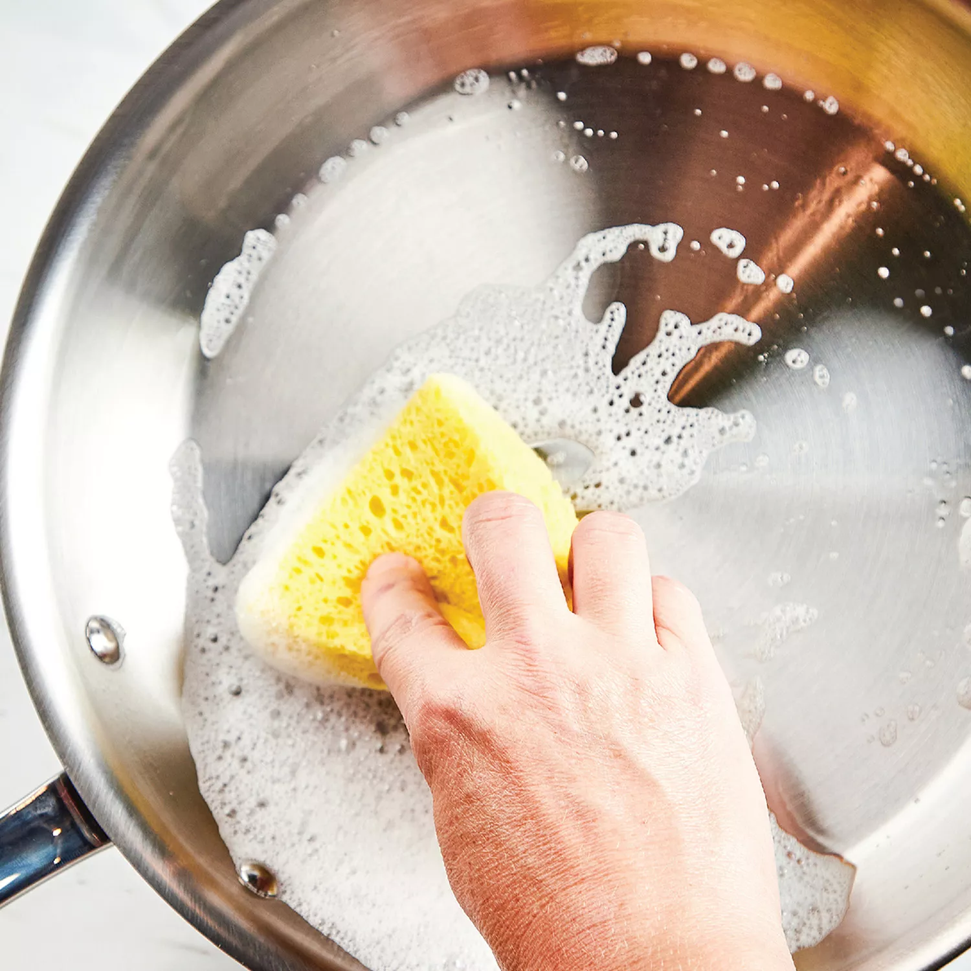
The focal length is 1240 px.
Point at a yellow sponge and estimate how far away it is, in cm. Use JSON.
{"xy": [390, 520], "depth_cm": 33.9}
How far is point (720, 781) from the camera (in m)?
0.284
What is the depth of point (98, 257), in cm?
34.9
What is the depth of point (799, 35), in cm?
38.6
